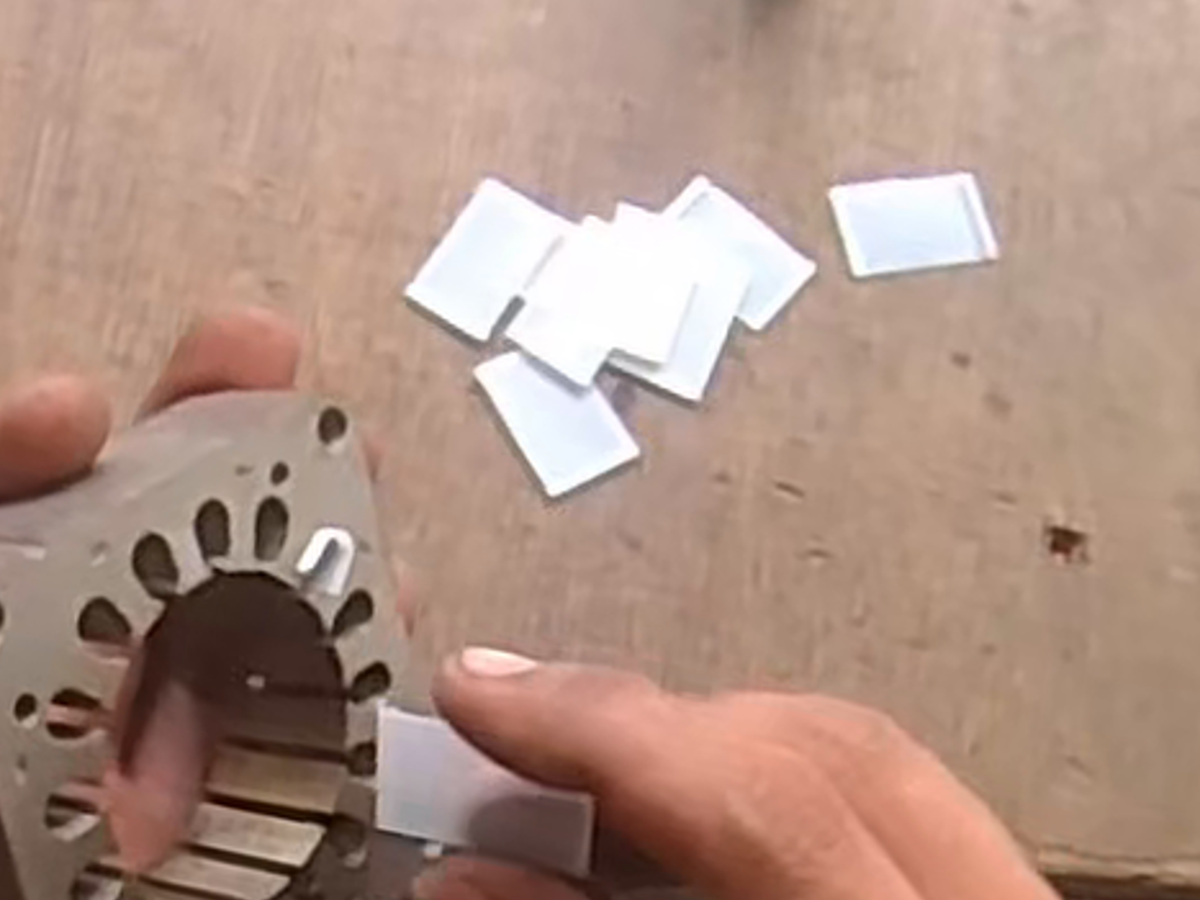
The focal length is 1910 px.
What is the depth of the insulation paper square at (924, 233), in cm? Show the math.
Edges: (837, 235), (990, 216)
Actual span: about 3.1 cm
Span in pixels = sqrt((990 - 837)^2 + (235 - 216)^2) = 154 px
Depth = focal length * actual span / span in pixels = 1910 * 3.1 / 154 = 38.4 cm
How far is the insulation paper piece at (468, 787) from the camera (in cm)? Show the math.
Edges: (376, 770), (594, 827)
Actual span: about 3.1 cm
Span in pixels = sqrt((594 - 376)^2 + (827 - 770)^2) = 225 px
Depth = focal length * actual span / span in pixels = 1910 * 3.1 / 225 = 26.3 cm
